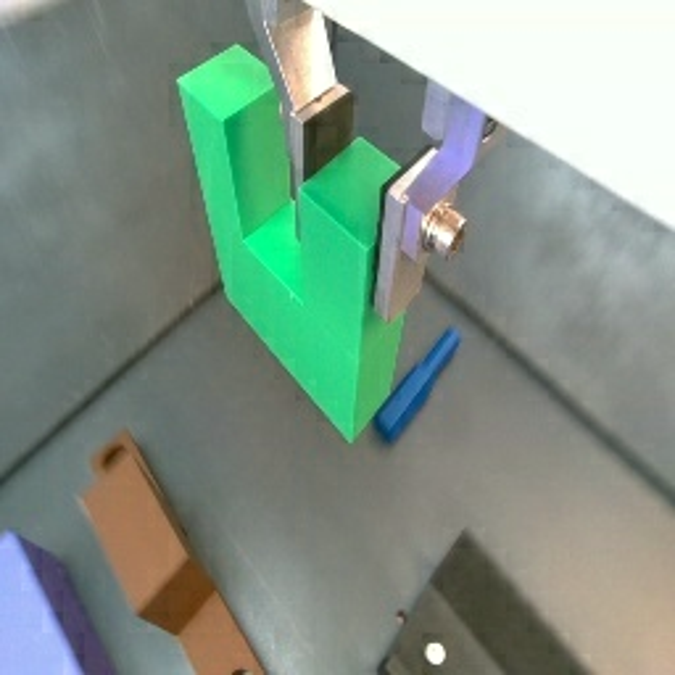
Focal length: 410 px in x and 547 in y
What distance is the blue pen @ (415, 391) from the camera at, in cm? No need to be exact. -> 34
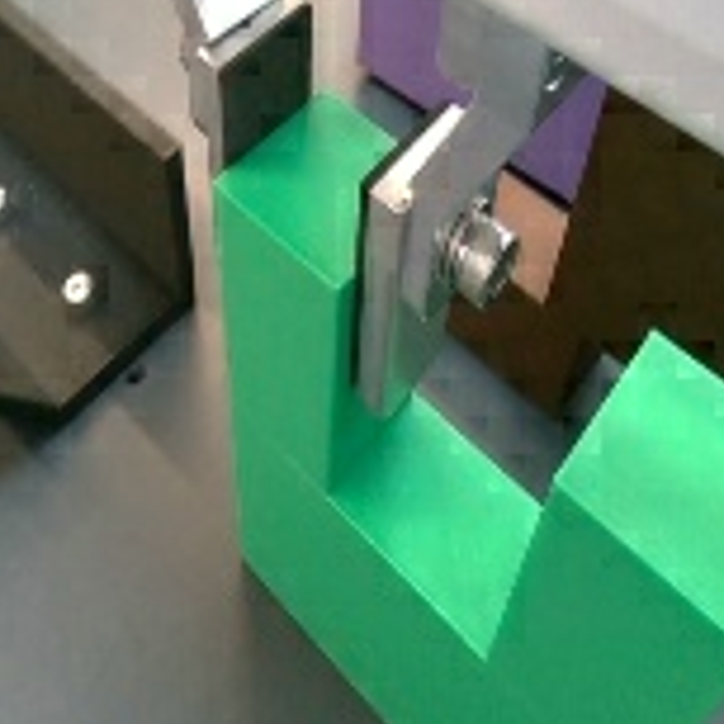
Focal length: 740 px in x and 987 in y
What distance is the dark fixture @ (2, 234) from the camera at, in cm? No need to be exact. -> 26
